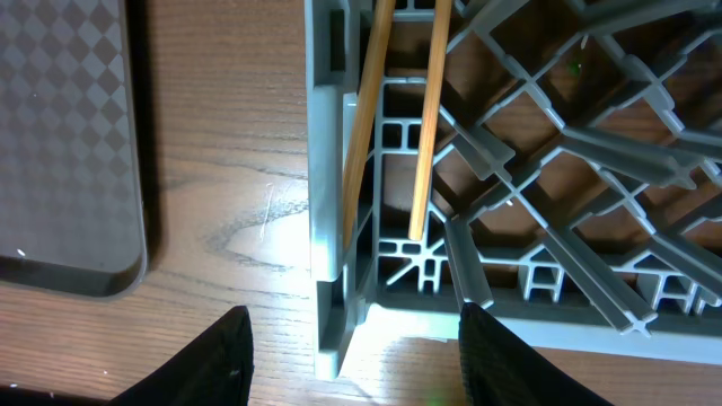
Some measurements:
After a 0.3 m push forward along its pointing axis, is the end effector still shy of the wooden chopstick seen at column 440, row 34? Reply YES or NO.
NO.
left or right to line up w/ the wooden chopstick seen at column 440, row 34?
Right.
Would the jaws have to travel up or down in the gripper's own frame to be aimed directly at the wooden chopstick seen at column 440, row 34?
Up.
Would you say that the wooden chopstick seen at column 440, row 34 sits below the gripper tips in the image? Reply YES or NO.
NO.
